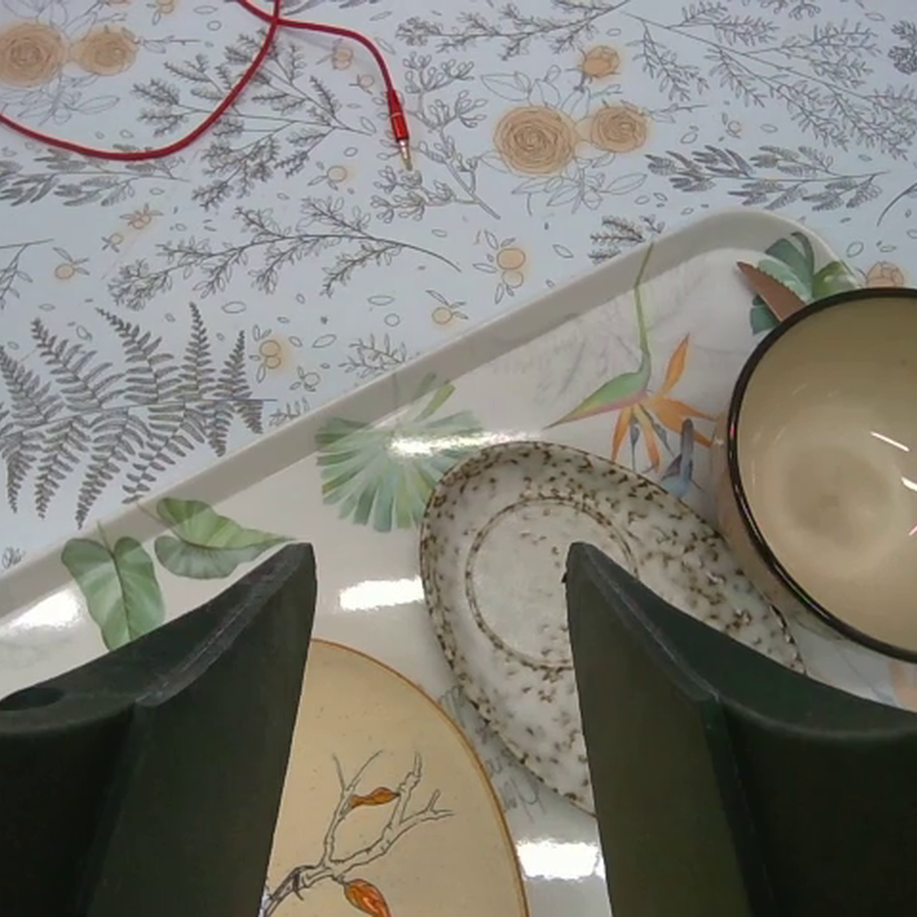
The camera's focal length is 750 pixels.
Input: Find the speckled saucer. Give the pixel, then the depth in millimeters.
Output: (511, 554), 297 mm
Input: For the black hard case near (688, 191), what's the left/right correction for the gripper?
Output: The camera can't see the black hard case from here.
